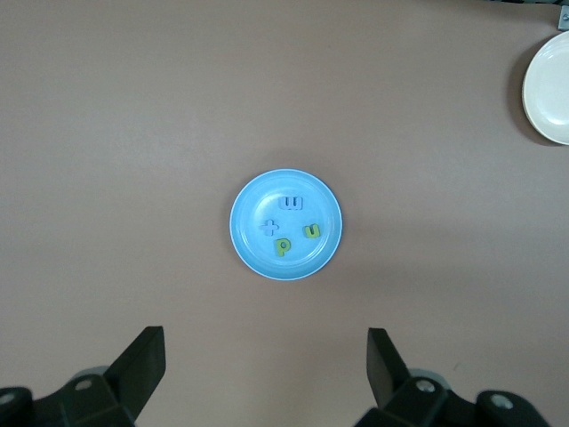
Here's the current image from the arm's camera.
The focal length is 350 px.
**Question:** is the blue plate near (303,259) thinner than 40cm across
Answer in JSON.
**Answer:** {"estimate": true}

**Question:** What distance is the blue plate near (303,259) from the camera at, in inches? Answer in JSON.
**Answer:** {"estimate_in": 25.1}

